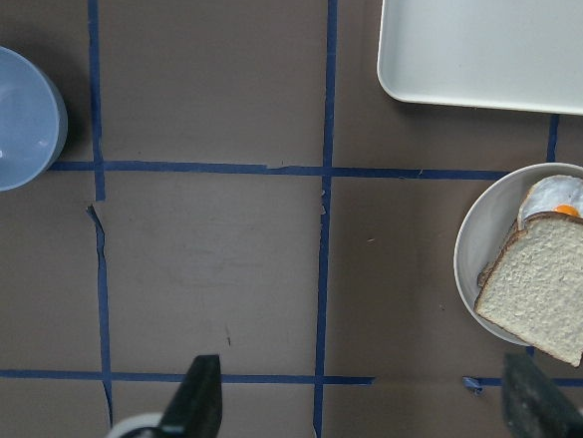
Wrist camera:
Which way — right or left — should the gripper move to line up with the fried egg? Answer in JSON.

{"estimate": "right"}

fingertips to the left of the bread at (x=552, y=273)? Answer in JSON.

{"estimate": true}

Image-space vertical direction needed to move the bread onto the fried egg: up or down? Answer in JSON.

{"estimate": "up"}

